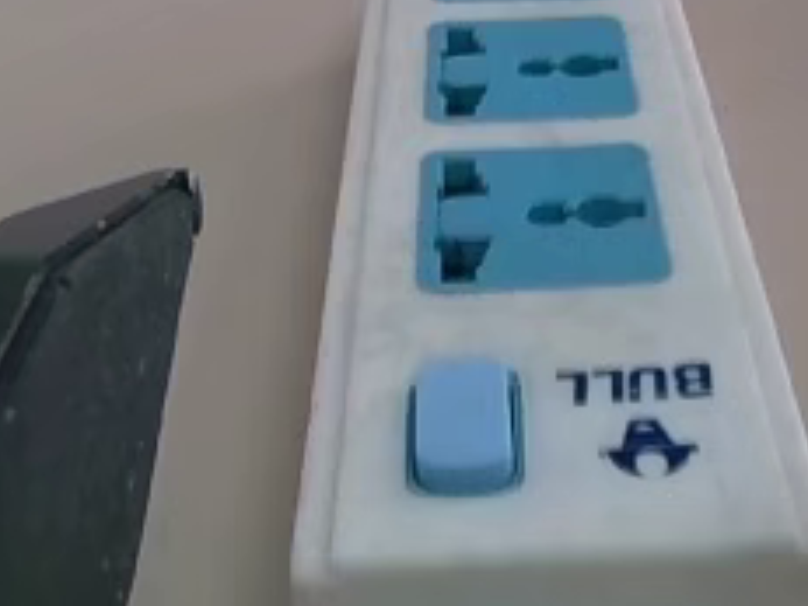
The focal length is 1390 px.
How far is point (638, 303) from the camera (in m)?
0.168
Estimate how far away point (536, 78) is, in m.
0.215
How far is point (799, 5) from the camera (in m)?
0.308
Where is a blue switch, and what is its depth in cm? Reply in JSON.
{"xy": [456, 425], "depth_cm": 14.7}
